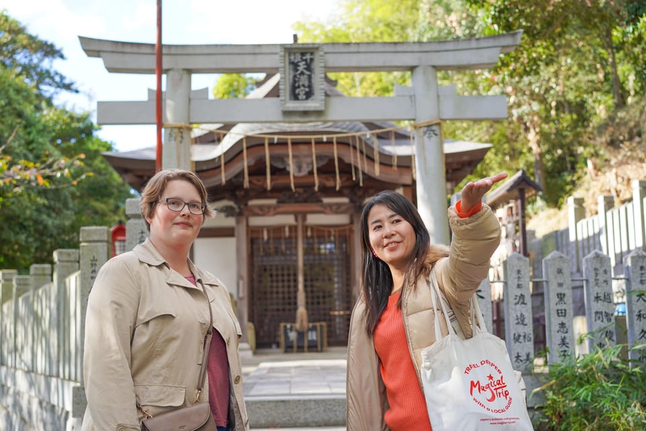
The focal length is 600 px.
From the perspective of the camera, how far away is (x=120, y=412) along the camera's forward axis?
2135 mm

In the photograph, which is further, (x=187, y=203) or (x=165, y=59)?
(x=165, y=59)

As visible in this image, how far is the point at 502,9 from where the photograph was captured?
10945 millimetres

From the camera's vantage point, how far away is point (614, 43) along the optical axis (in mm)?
16062

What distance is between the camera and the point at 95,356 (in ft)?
7.22

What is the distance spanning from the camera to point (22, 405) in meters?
8.33

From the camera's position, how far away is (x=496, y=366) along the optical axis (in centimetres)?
212

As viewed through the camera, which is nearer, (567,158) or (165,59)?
(165,59)

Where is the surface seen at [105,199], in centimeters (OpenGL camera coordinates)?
(-867, 66, -2380)

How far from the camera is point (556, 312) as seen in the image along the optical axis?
5434 mm

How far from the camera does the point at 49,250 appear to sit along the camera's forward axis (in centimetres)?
2006

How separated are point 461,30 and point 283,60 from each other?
11.1m

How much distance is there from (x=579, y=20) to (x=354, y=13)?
18665 millimetres

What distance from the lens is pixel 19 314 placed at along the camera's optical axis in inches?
349

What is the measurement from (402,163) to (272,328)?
429 centimetres

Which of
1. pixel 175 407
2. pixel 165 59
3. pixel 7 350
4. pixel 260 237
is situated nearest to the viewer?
pixel 175 407

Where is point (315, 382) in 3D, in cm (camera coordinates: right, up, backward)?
(-8, -201, -716)

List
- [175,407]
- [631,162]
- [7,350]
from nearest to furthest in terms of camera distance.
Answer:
[175,407], [7,350], [631,162]

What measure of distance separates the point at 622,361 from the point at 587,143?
617 inches

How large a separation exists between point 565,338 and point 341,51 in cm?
413

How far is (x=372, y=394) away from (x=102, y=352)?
3.57ft

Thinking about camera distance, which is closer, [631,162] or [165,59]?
[165,59]

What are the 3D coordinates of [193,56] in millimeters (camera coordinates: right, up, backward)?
(-1542, 1886, -7094)
